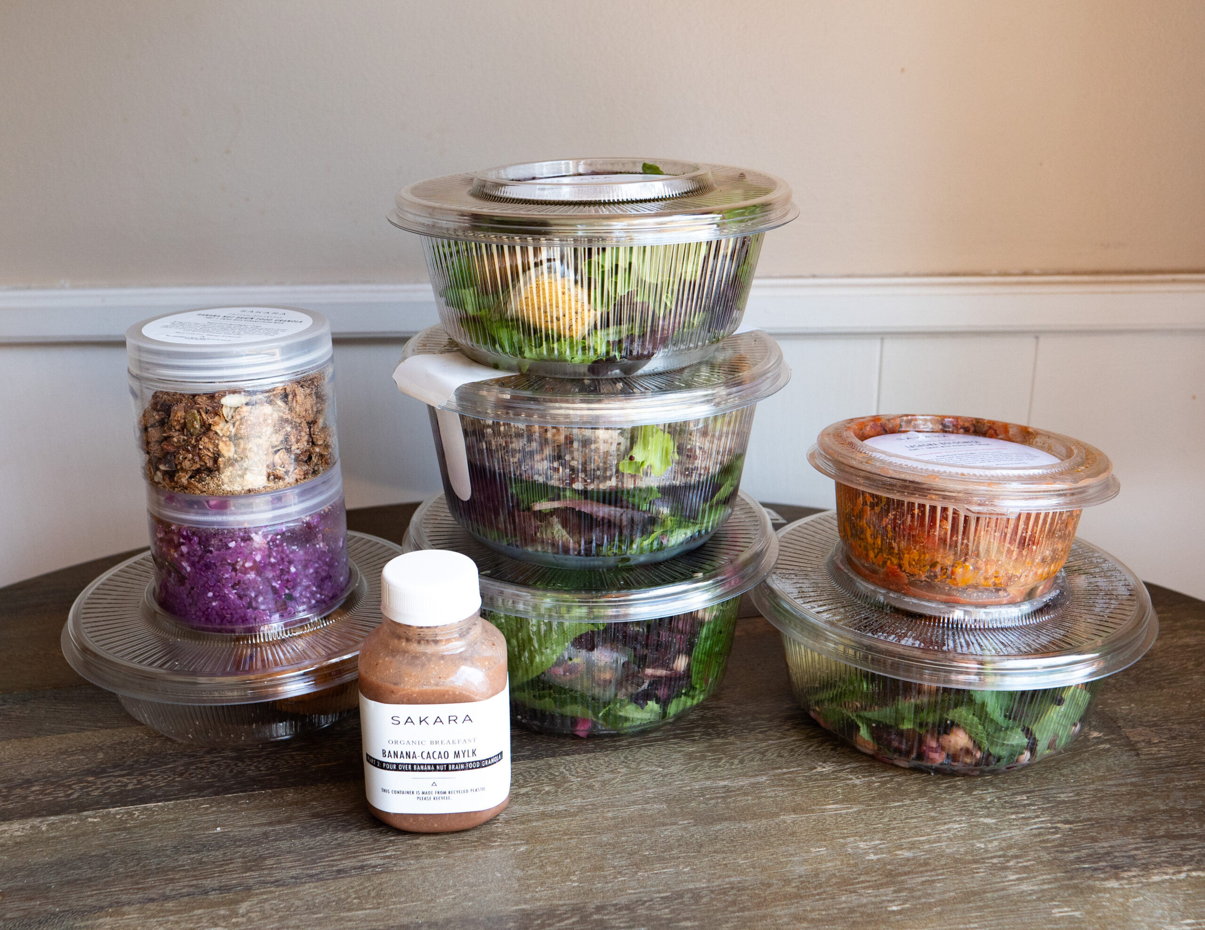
The plastic bottle at <434, 700> is approximately 5.8 centimeters in width.
Measured along its longest side, the plastic bottle at <434, 700> is about 11.1 centimeters.
From where the picture was taken, the plastic bottle at <434, 700> is about 56.0 centimeters away.
The estimated length of the plastic container lid at <595, 202> is 17.0 centimeters.
The camera is separated from the plastic container lid at <595, 202> by 60.5 centimeters.
The distance separating the bottom container with lid at <952, 656> and the plastic container lid at <595, 202> is roughly 24.1 centimeters.
